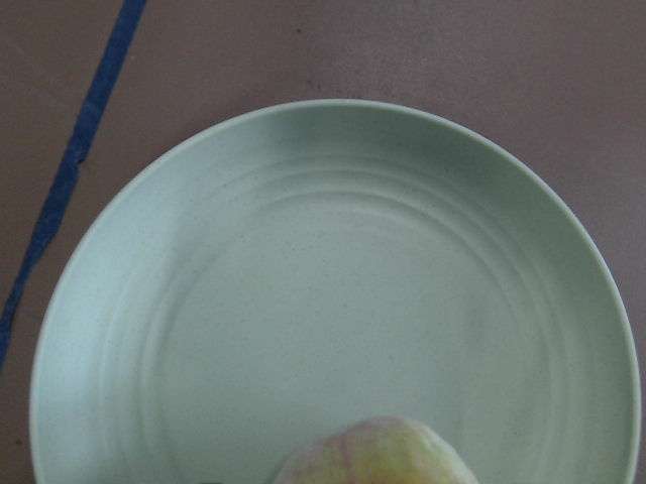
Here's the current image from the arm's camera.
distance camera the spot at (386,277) 8 inches
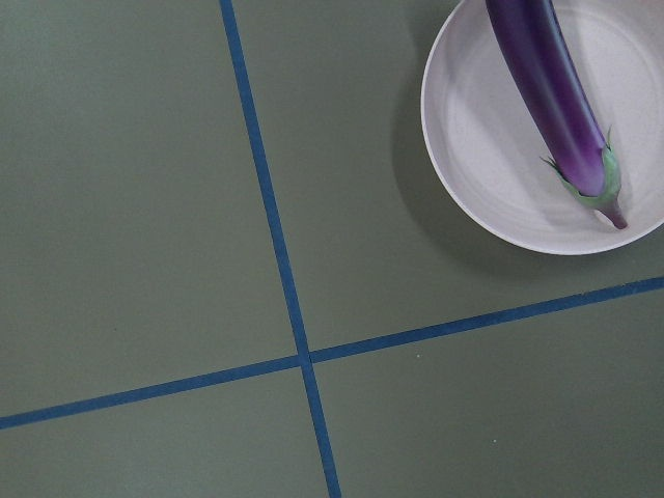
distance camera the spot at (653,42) 15 inches
